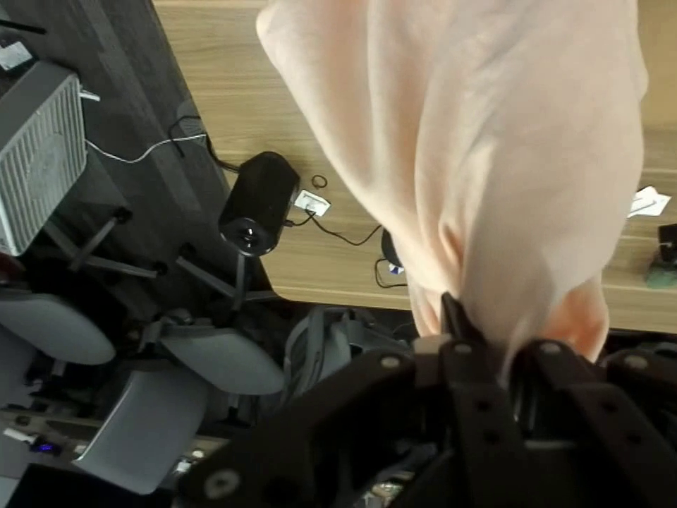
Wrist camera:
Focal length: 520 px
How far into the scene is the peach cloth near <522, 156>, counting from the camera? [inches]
approx. 5.6 inches

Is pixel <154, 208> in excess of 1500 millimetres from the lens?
yes

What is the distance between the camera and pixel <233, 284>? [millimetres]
approx. 2735 millimetres

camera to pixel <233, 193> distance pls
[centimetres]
approx. 96.4 centimetres

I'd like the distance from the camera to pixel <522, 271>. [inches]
approx. 5.6 inches

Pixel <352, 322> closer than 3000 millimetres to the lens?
yes

